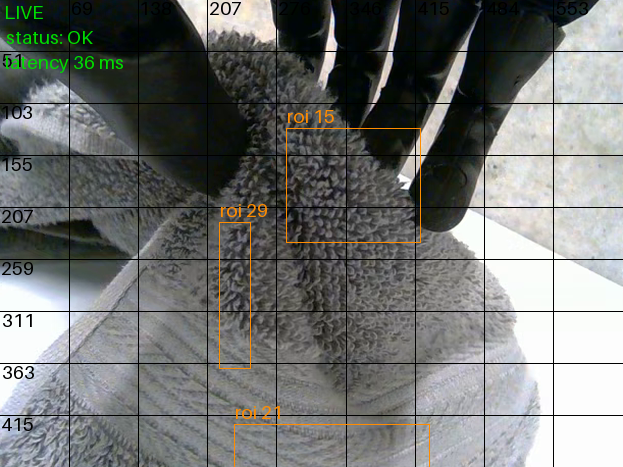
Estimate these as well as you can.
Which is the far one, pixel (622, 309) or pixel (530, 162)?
Pixel (530, 162).
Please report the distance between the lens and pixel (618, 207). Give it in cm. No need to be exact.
57 cm.
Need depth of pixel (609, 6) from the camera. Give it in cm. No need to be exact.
52 cm.
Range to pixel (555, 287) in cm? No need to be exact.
50 cm.
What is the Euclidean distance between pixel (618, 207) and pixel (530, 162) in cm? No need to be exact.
13 cm.
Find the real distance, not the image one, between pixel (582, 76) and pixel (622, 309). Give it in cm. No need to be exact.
31 cm.
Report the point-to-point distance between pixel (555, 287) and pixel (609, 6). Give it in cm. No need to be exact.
37 cm.
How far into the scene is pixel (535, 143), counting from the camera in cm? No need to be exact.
59 cm.
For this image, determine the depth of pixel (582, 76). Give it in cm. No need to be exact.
55 cm.
